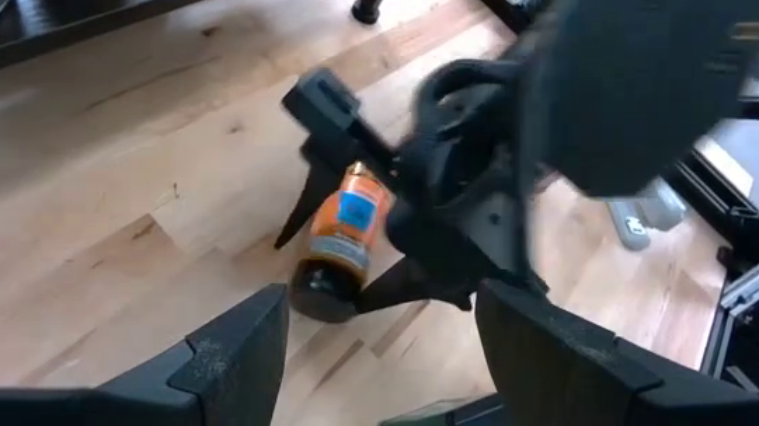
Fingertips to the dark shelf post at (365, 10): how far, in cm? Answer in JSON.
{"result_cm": 43.3}
